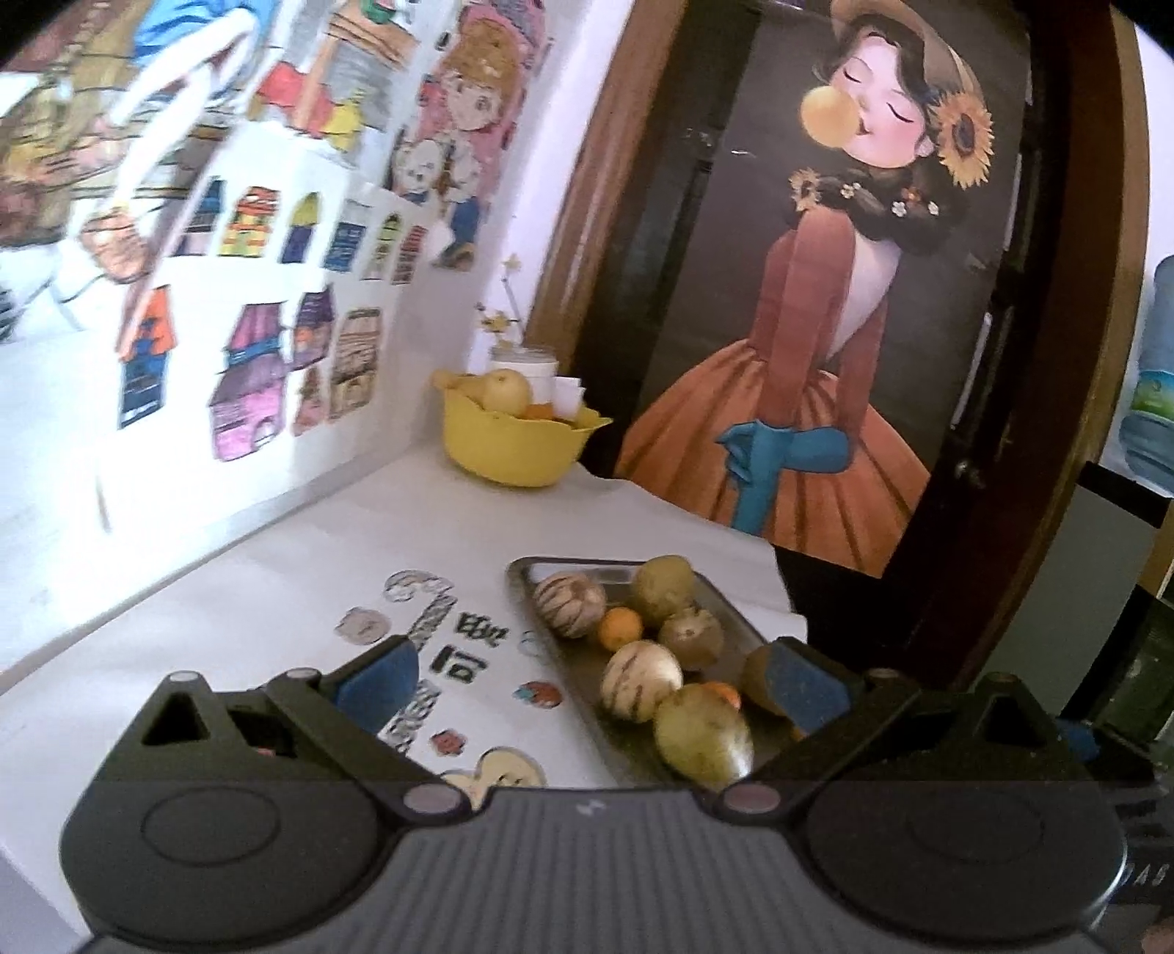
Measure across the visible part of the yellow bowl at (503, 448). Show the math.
True size ≈ 16.4 cm
Edges: (444, 432), (582, 451)
Size in the image = sqrt((582 - 444)^2 + (451 - 432)^2) = 139 px
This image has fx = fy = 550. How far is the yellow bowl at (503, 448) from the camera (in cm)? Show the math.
Depth = focal length * true size / size in the image = 550 * 16.4 / 139 = 64.9 cm
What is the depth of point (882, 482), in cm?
94.4
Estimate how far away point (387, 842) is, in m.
0.049
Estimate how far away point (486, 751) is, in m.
0.278
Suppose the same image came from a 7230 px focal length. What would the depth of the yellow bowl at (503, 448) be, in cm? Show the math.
Depth = focal length * true size / size in the image = 7230 * 16.4 / 139 = 853.0 cm
